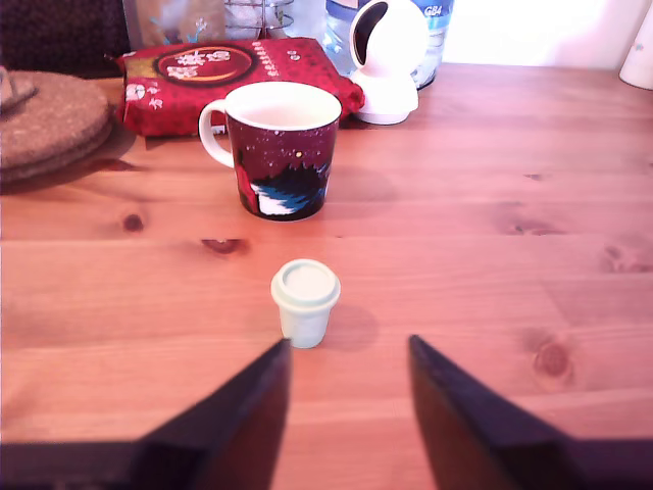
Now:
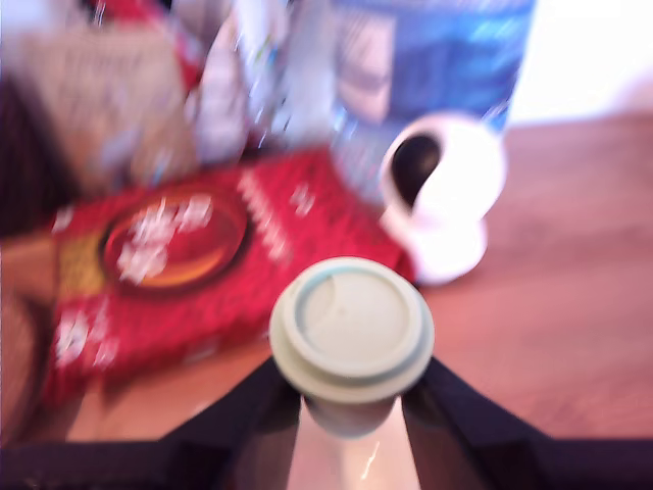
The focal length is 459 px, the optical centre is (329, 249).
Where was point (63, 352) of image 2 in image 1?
[130, 95]
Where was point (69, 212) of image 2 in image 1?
[133, 52]
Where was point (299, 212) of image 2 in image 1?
[291, 59]
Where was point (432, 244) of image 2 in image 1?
[377, 87]
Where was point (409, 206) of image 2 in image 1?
[363, 61]
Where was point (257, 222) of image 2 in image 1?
[262, 59]
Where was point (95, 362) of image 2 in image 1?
[150, 103]
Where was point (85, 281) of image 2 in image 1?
[144, 72]
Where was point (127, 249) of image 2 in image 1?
[173, 65]
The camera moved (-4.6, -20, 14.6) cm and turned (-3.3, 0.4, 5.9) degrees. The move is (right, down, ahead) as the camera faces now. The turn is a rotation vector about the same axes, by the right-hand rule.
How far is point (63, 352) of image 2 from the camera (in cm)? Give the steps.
In image 1: (130, 95)
Lens distortion: small
With the camera's turn undone = (130, 95) rotated by (3.3, -0.4, -5.9) degrees = (106, 87)
Shift in y = 87 − 352 = -265 px
Pixels from centre = 87 − 249 = -162 px
Depth = (focal length × move down − pixels from centre × move ahead) / shift = (459 × (-20) − (-162) × 14.6) / (-265) = (-9180 − (-2365.2)) / (-265) = -6814.8 / (-265) = 25.7 cm
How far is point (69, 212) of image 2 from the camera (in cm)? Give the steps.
In image 1: (133, 52)
Lens distortion: small
With the camera's turn undone = (133, 52) rotated by (3.3, -0.4, -5.9) degrees = (103, 41)
Shift in y = 41 − 212 = -171 px
Pixels from centre = 41 − 249 = -208 px
Depth = (focal length × move down − pixels from centre × move ahead) / shift = (459 × (-20) − (-208) × 14.6) / (-171) = (-9180 − (-3036.8)) / (-171) = -6143.2 / (-171) = 35.9 cm
